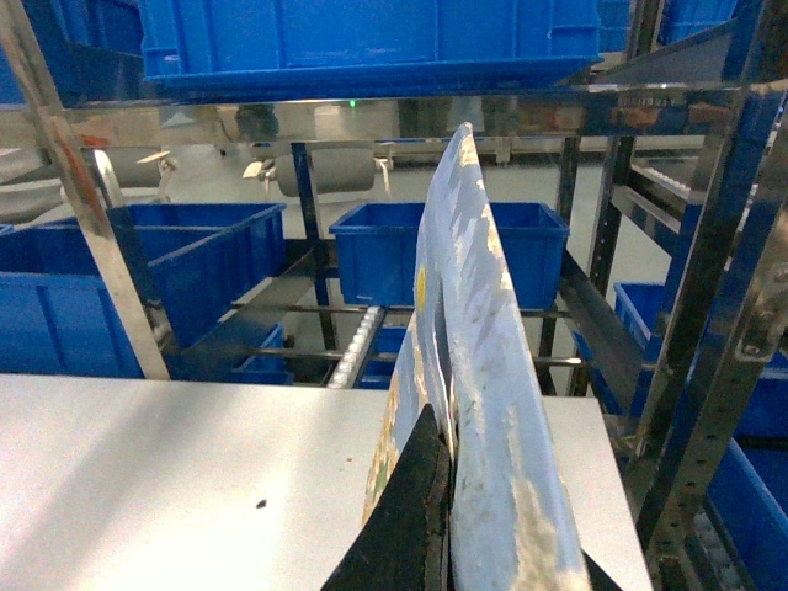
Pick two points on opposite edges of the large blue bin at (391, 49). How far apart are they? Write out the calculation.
Physical size ~ 39.9 cm
Endpoints: (143, 49), (596, 49)
Size in pixels = 596 - 143 = 453 px
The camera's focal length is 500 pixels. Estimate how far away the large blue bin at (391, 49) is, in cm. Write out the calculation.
Distance = focal length * physical size / size in pixels = 500 * 39.9 / 453 = 44.0 cm
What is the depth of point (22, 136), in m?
0.494
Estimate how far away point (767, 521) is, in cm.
73.9
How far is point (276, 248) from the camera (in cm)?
127.4
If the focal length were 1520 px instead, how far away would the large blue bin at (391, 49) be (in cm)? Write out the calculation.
Distance = focal length * physical size / size in pixels = 1520 * 39.9 / 453 = 133.9 cm
